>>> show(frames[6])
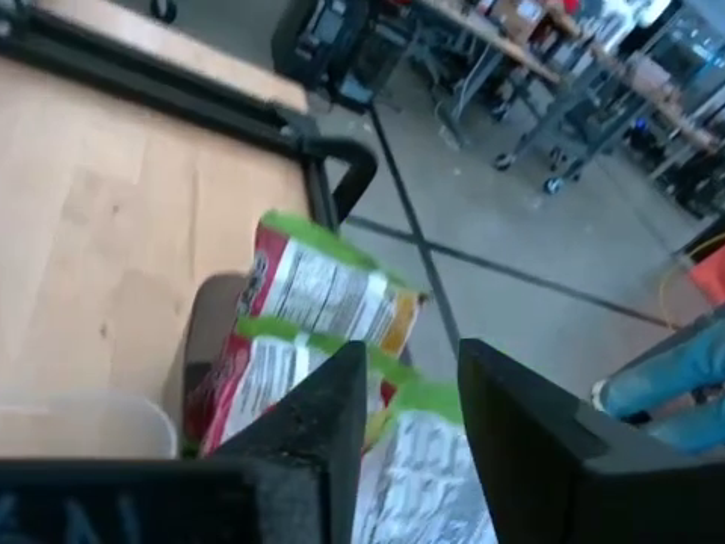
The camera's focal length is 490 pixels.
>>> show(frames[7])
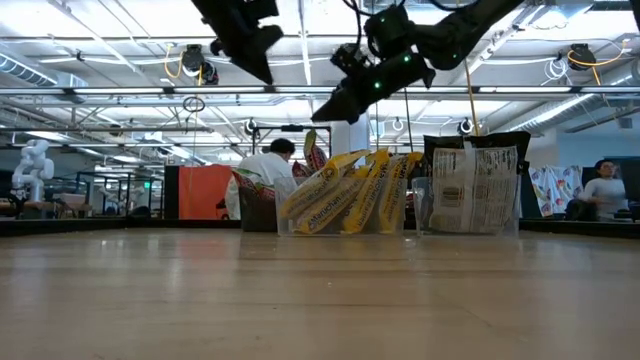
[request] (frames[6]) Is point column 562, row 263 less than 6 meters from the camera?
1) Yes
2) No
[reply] 1
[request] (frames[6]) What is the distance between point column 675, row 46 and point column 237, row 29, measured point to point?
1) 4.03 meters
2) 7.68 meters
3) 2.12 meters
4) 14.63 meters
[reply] 1
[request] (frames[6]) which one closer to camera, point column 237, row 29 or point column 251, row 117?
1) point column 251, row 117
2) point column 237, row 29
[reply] 1
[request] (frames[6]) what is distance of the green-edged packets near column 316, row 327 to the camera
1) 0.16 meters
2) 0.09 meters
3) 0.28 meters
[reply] 3
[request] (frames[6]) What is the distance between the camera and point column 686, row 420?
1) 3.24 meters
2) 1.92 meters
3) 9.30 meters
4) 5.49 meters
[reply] 2
